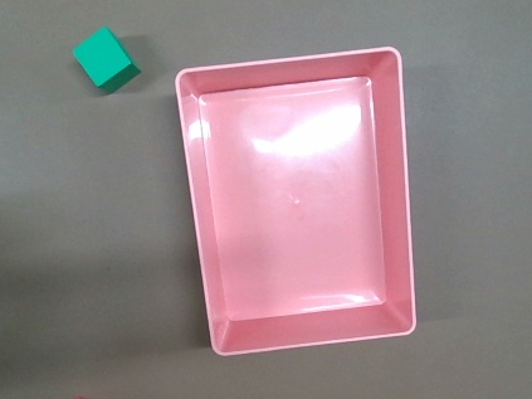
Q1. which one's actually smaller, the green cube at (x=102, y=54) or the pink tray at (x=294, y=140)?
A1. the green cube

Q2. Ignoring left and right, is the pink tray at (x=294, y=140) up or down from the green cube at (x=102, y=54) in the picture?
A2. down

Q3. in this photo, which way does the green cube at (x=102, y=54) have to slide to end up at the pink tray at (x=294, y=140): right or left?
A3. right

